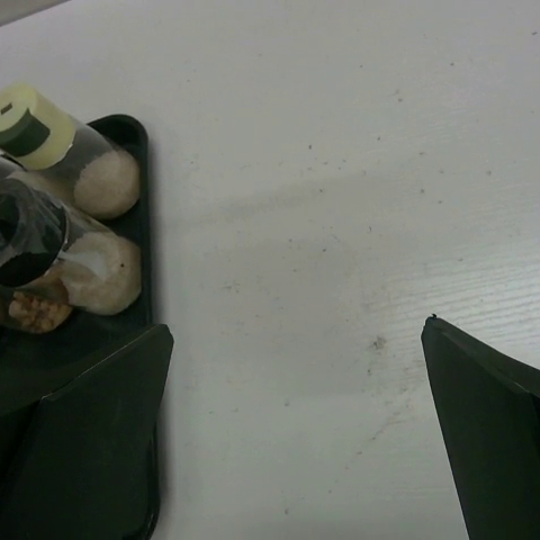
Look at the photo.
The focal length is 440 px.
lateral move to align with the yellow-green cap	Left: 18.0 cm.
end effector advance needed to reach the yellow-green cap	17.4 cm.
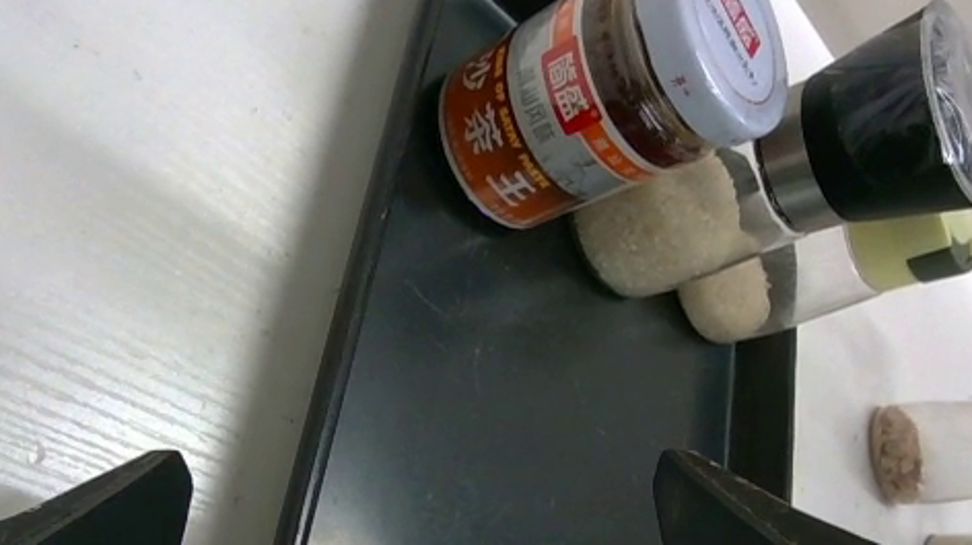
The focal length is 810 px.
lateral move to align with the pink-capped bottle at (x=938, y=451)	Right: 29.2 cm.
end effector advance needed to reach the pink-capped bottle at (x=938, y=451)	18.0 cm.
